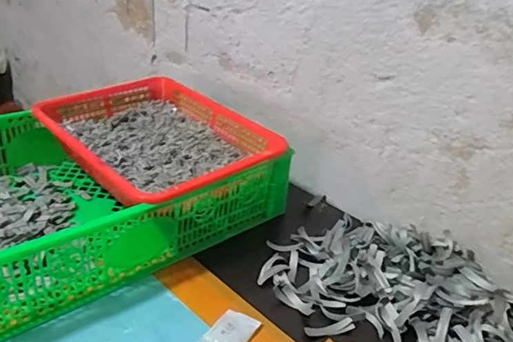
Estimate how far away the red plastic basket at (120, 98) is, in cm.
65.6
